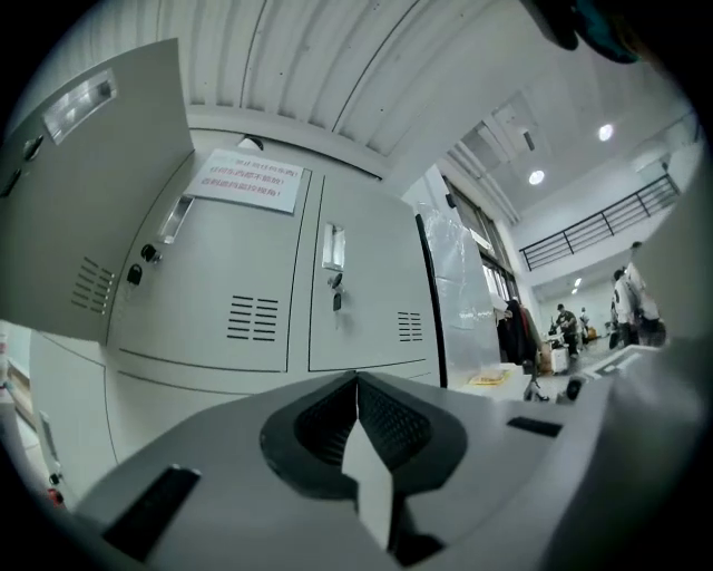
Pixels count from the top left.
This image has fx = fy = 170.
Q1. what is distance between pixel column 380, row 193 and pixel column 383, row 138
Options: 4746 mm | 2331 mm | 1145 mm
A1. 1145 mm

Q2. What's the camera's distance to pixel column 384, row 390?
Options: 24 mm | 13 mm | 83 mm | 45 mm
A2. 83 mm

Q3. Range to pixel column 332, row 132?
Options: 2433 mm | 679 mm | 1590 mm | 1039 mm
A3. 1039 mm

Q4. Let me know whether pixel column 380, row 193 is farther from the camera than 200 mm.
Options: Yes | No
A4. Yes

